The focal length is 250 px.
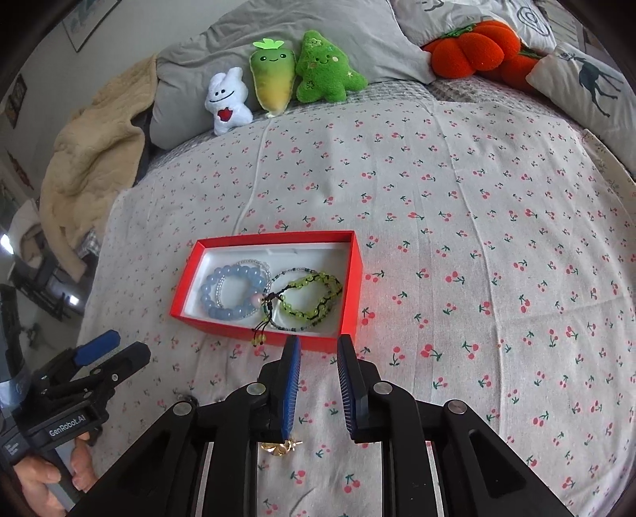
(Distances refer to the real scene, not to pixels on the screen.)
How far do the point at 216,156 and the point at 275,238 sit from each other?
12.01 inches

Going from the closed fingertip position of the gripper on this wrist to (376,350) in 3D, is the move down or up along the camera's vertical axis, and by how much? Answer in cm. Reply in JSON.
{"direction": "down", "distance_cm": 2.4}

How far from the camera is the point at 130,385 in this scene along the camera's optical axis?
241 mm

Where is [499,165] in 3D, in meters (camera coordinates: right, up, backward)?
(0.254, 0.160, -0.247)

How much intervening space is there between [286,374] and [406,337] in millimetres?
142

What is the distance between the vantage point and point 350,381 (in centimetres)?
8.2

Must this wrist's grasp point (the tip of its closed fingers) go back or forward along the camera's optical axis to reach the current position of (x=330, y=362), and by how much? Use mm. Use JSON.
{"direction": "forward", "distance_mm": 78}

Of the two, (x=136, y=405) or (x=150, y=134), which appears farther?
(x=150, y=134)

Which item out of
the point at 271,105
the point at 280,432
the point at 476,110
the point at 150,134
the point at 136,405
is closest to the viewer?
the point at 280,432

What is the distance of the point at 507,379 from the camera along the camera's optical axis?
0.15 metres

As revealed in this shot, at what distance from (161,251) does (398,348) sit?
38.3cm

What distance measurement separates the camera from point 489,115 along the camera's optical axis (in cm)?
27.4

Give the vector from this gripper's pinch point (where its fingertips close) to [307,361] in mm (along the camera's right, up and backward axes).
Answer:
(-12, -37, -83)

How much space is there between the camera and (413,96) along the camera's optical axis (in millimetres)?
399

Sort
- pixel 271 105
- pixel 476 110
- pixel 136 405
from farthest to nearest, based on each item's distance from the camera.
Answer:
pixel 271 105 → pixel 476 110 → pixel 136 405

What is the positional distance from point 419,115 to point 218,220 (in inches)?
14.33

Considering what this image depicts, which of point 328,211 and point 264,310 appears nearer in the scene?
point 264,310

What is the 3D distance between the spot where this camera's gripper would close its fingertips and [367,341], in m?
0.09

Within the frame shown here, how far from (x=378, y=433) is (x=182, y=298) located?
23.4 centimetres

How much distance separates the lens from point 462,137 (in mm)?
277

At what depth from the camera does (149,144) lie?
2.055 feet

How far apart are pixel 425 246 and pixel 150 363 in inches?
13.92

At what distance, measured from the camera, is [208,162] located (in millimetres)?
402

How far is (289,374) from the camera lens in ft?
0.28

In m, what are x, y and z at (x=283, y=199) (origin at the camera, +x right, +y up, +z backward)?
(-0.048, 0.108, -0.318)

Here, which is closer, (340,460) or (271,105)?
(340,460)

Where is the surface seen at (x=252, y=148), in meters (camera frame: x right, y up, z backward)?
(-0.118, 0.232, -0.377)
